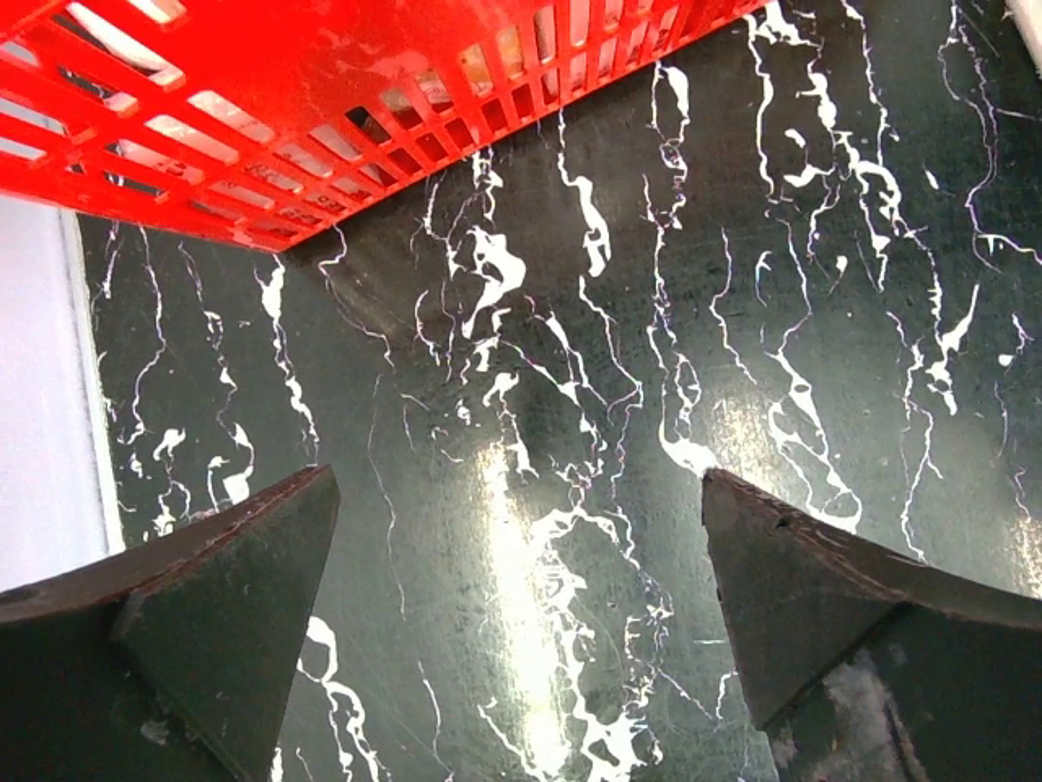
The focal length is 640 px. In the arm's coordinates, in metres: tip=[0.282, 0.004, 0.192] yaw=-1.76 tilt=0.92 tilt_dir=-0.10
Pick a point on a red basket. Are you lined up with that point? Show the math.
Red basket: pixel (248, 123)
Where the gripper would land if lowered straight down: (558, 450)
Gap right in the picture ≈ -0.098 m
Gap up in the picture ≈ 0.113 m
Picture right, in the arm's axes = (cos(yaw), sin(yaw)) = (cos(-1.76), sin(-1.76)) = (-0.188, -0.982)
Picture up, in the arm's axes = (-sin(yaw), cos(yaw)) = (0.982, -0.188)
Move = gap right × picture right + gap up × picture up = -0.098 × (-0.188, -0.982) + 0.113 × (0.982, -0.188) = (0.129, 0.075) m
New position = tip + move = (0.282, 0.004) + (0.129, 0.075) = (0.411, 0.079) m
Length of the move = √(0.129² + 0.075²) = 0.149 m
Lined up (within 0.02 m)? 0.149 ≥ 0.02, so no
